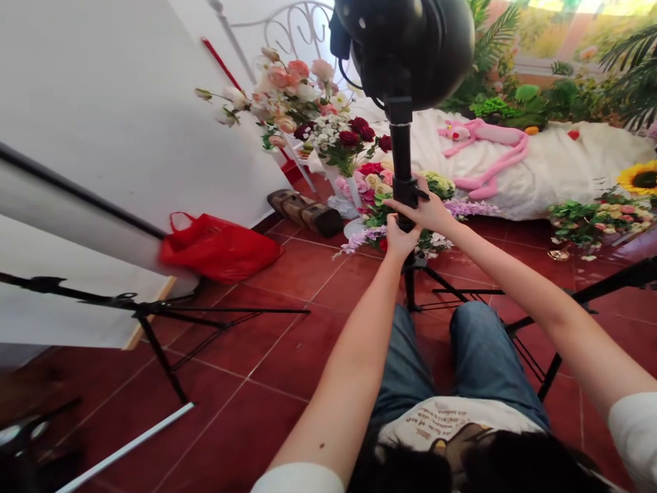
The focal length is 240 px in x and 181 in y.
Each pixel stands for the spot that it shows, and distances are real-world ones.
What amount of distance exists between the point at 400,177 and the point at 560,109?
2.231m

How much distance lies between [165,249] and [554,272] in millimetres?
2117

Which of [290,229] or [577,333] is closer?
[577,333]

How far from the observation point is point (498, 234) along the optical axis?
1351 mm

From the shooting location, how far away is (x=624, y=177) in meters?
0.790

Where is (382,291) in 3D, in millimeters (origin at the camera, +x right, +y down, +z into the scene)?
(75, 88, 351)

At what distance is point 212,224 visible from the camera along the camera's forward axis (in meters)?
1.529

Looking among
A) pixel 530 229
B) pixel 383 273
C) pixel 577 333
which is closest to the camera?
pixel 577 333

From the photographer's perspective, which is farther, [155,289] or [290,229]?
[290,229]

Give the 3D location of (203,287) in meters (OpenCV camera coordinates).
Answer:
(-0.662, 0.307, 1.763)

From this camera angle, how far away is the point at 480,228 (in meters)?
1.344

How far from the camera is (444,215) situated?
0.342m

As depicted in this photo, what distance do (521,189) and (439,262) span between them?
2.589ft

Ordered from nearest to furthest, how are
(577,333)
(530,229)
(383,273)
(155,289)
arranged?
1. (577,333)
2. (383,273)
3. (155,289)
4. (530,229)

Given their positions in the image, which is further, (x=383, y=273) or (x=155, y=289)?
(x=155, y=289)

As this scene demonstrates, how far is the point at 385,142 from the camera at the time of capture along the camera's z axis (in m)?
0.907

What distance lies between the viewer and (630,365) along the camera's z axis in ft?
0.415

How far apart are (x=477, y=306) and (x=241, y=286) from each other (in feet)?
4.720

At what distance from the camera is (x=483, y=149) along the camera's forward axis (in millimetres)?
1332

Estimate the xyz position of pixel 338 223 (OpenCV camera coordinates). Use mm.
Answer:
(61, -202, 1670)

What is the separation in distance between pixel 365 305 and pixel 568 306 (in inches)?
10.12

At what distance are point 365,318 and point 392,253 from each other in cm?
17.1

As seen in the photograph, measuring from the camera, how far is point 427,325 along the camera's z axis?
1.172 m
